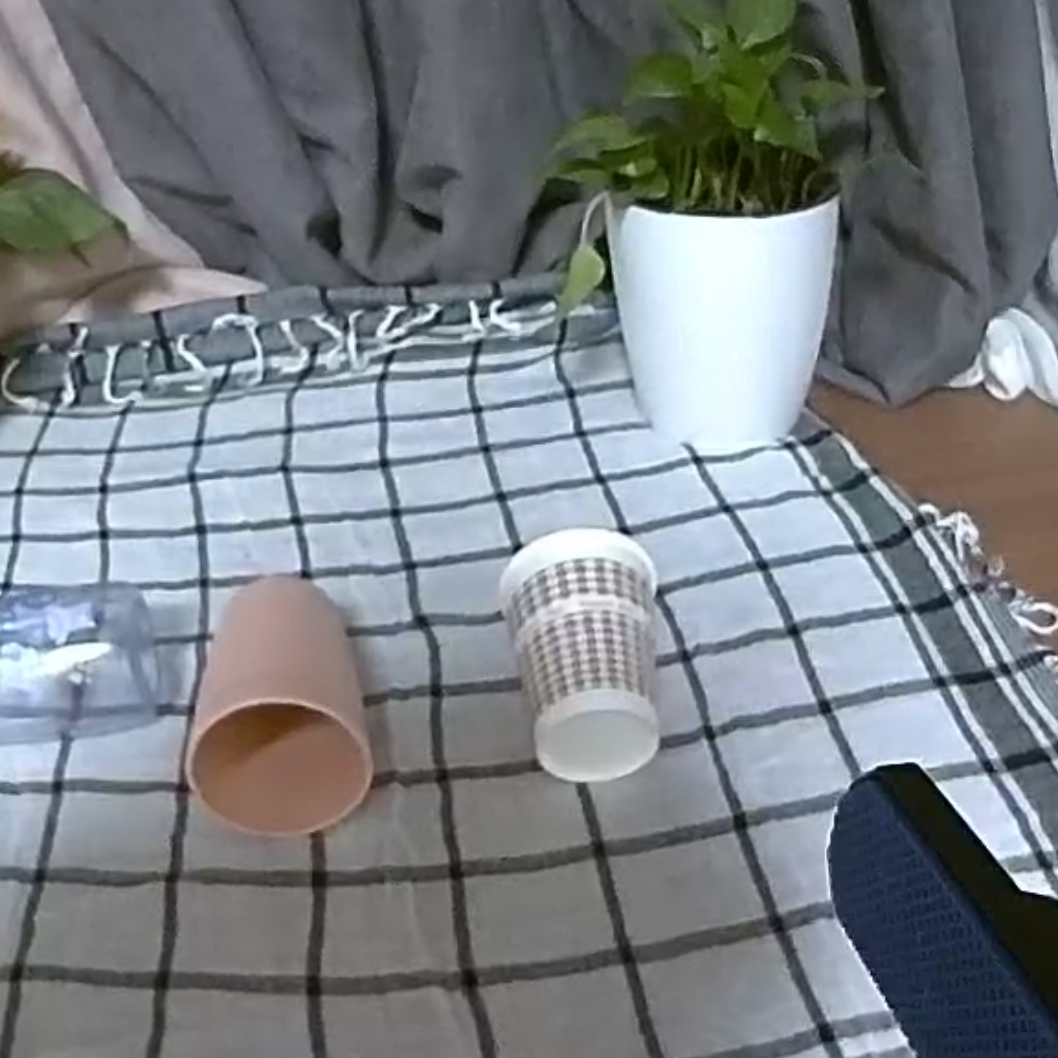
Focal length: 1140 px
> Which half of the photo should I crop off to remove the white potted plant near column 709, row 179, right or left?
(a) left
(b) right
b
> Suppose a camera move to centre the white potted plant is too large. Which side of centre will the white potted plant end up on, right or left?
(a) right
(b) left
b
